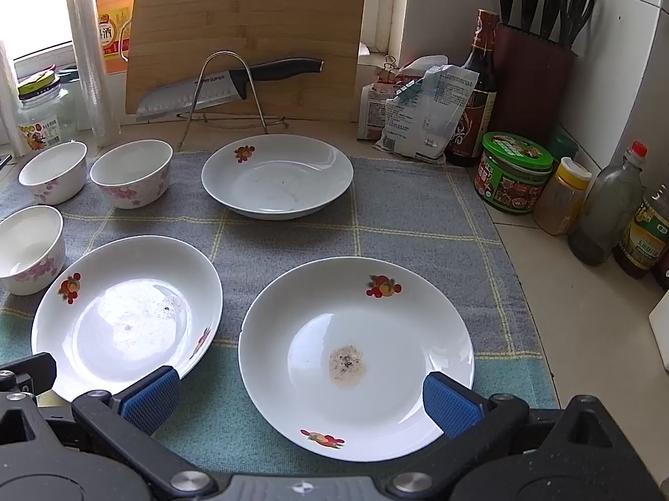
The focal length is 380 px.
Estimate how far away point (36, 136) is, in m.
0.487
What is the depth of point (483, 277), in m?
0.368
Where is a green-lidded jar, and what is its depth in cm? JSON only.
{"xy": [513, 171], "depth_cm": 40.4}
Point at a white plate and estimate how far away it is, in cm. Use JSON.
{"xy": [342, 340], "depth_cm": 30.9}
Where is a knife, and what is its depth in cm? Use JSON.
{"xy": [224, 87], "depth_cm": 46.7}
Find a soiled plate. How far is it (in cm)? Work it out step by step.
Pixel: (266, 176)
Opposite edges: (201, 177), (352, 177)
Span in pixels = 352 - 201 = 151 px
Physical span ≈ 17.6 cm
Depth = focal length * physical span / span in pixels = 380 * 17.6 / 151 = 44.3 cm
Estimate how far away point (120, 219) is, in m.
0.413
